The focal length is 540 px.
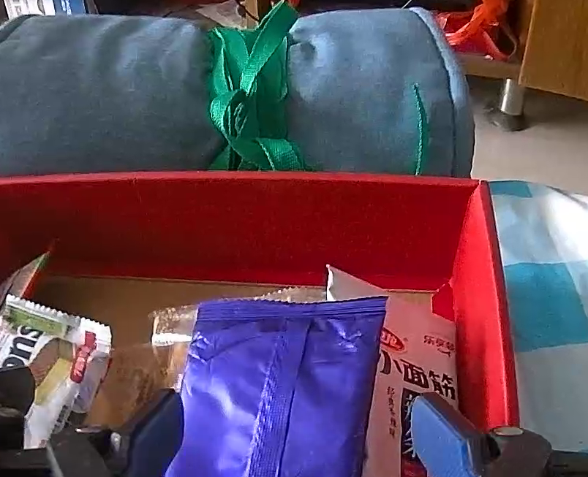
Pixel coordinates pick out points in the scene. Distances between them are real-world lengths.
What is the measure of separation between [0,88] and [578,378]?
0.363m

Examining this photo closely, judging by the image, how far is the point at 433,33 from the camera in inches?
14.10

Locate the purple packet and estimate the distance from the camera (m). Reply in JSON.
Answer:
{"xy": [273, 411], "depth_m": 0.176}

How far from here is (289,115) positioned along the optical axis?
325 millimetres

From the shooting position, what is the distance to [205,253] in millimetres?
275

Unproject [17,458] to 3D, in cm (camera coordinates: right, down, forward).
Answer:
(-5.0, 3.9, 8.3)

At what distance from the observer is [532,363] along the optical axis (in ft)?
0.790

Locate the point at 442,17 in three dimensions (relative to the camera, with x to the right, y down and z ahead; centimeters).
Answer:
(20.9, -31.7, 70.9)

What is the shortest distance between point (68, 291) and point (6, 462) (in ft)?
0.748

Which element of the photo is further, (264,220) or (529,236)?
(529,236)

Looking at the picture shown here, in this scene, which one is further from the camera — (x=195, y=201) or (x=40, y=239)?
(x=40, y=239)

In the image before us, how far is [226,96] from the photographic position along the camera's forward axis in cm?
30.4

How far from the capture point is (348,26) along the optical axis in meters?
0.374

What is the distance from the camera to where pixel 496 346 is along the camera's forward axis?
180 mm

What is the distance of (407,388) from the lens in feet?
0.659

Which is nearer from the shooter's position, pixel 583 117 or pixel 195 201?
pixel 195 201

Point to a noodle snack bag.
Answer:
(412, 411)

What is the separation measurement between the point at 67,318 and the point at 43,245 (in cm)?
10.1

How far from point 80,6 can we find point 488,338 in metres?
0.950
